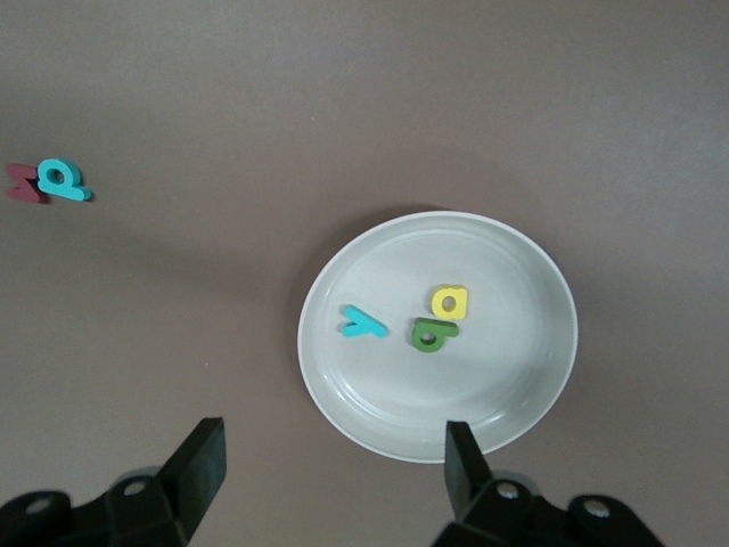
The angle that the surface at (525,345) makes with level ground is 16°.
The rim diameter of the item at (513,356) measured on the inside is 19.0 cm.
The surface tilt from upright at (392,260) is 83°.
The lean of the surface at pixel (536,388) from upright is 49°.
